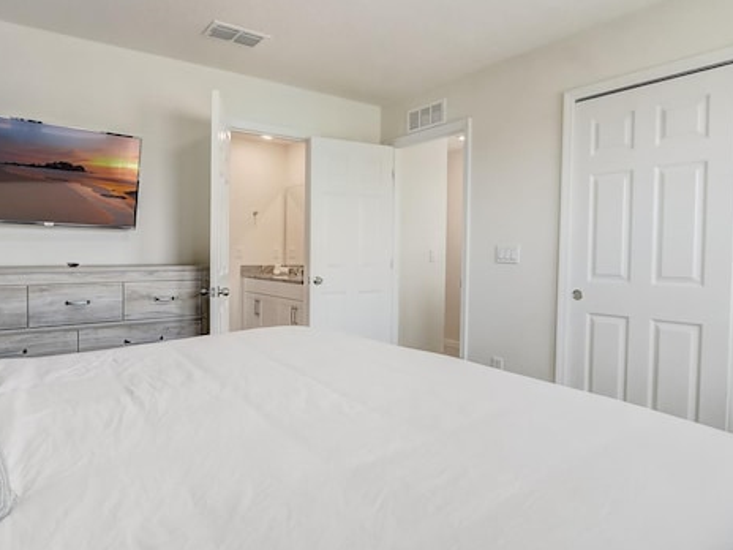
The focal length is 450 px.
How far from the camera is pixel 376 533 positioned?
69 cm

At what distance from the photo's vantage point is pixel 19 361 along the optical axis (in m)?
1.48

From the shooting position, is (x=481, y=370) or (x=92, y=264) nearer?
(x=481, y=370)

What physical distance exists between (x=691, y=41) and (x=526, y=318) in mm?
1779

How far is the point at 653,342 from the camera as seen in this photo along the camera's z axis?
2.69 metres

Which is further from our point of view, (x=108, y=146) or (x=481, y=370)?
(x=108, y=146)

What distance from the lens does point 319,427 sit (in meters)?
1.05

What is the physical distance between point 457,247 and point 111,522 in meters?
5.13

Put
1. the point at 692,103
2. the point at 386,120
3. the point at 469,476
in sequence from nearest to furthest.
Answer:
the point at 469,476, the point at 692,103, the point at 386,120

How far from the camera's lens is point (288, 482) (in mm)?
806

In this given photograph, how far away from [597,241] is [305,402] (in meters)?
2.33

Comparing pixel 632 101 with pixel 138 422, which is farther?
pixel 632 101

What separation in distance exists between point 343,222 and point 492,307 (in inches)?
53.5

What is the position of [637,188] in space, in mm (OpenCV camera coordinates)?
(1502, -491, 2681)

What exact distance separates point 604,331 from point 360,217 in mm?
1987

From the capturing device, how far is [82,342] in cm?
254

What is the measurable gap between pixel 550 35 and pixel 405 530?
3.07 meters

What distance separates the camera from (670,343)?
8.61 ft

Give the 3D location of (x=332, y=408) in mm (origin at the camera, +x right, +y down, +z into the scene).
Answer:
(-93, 342, 1176)

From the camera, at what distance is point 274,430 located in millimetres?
1022

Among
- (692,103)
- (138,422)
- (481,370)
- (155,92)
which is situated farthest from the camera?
(155,92)

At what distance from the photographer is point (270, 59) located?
3.14 meters

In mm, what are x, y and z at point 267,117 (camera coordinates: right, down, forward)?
(-820, -1296, 3586)
